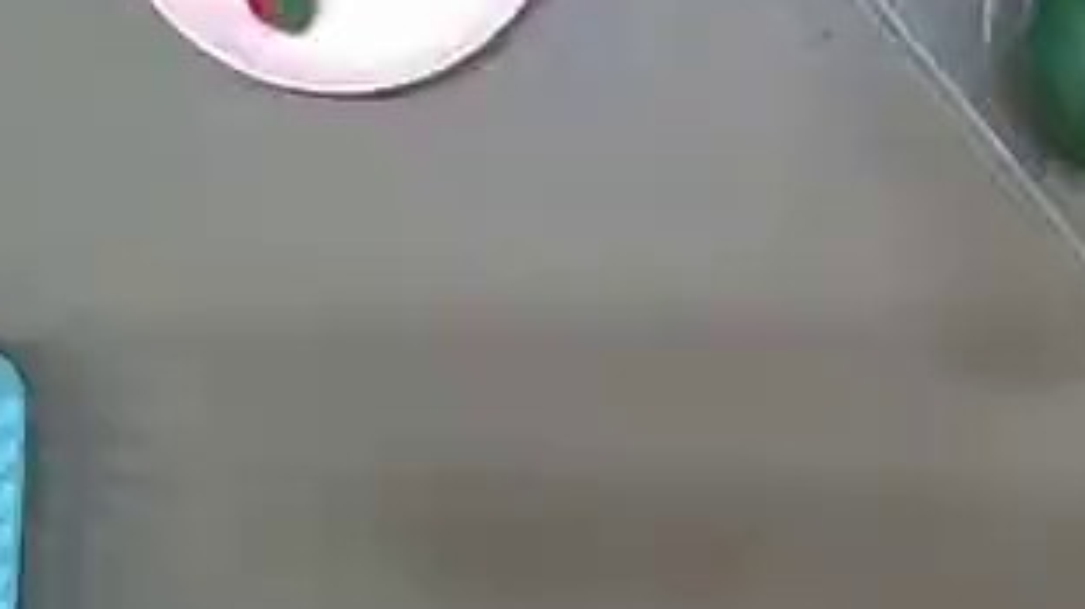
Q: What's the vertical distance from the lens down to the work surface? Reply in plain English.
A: The camera is at 61.6 centimetres.
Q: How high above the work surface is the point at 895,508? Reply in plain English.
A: It's 0.0 centimetres up.
